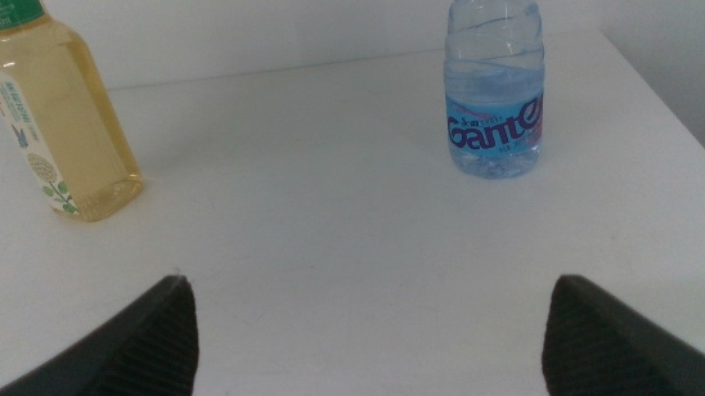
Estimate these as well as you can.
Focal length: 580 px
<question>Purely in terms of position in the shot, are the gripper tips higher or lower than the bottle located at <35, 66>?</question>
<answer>lower</answer>
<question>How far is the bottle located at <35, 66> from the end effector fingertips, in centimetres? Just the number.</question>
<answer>34</answer>
